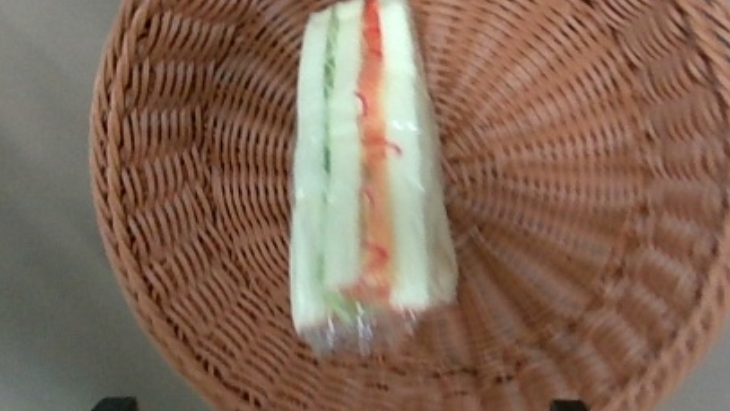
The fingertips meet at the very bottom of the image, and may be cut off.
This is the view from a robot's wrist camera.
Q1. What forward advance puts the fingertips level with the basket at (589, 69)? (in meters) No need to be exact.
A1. approximately 0.17 meters

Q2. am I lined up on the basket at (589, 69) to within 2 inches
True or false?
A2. false

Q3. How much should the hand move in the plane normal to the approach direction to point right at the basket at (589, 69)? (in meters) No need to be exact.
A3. right 0.10 meters, up 0.08 meters

